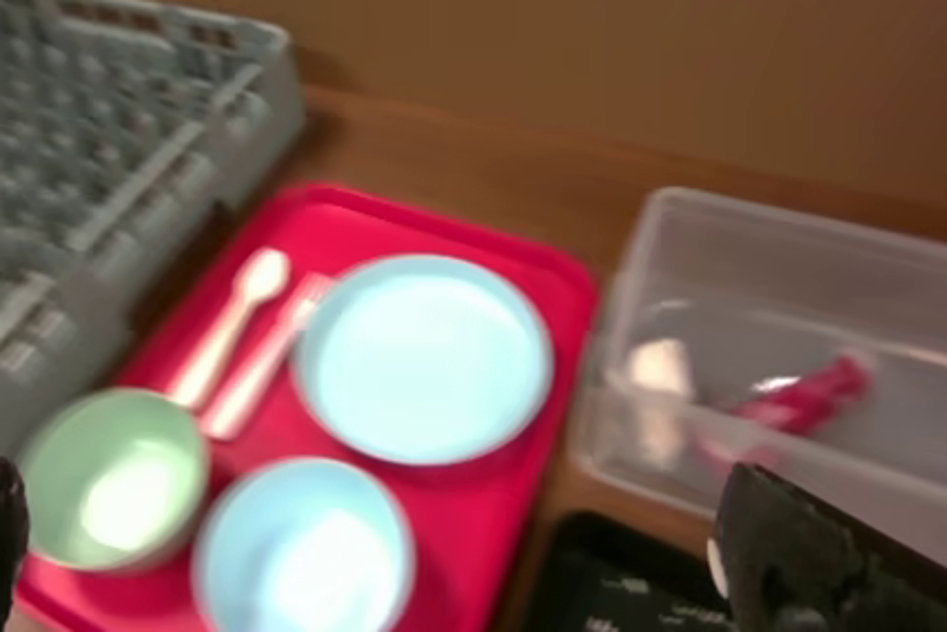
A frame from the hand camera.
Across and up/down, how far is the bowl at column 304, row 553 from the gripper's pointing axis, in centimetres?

4.2 centimetres left, 29.3 centimetres down.

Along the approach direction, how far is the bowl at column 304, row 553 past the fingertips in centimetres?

24.7 centimetres.

